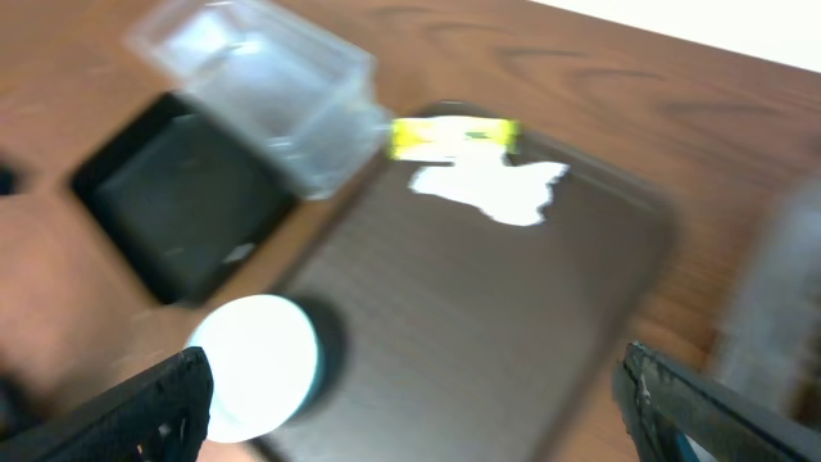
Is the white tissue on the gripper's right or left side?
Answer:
right
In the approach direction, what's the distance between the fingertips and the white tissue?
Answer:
around 0.319 metres
